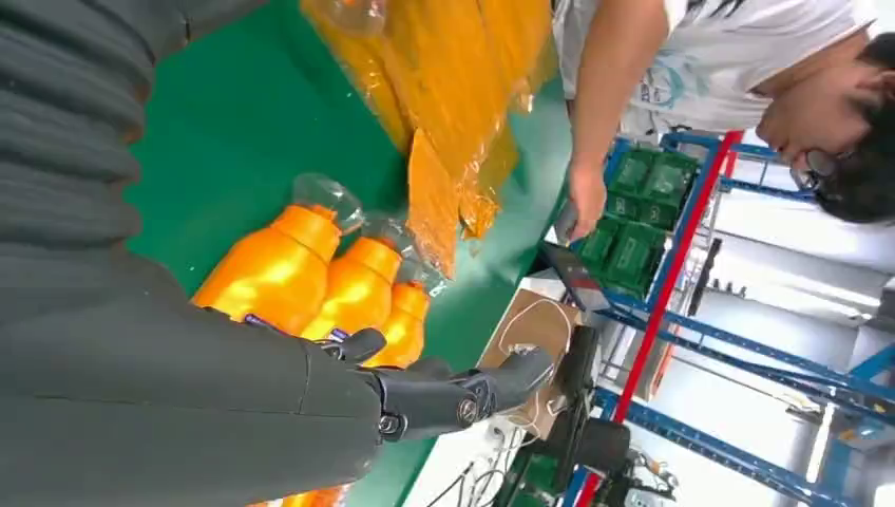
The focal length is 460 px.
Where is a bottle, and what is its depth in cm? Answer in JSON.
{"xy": [265, 284], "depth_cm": 31.6}
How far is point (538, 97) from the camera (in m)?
0.696
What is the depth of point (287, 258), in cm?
32.7
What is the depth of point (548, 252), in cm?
87.1
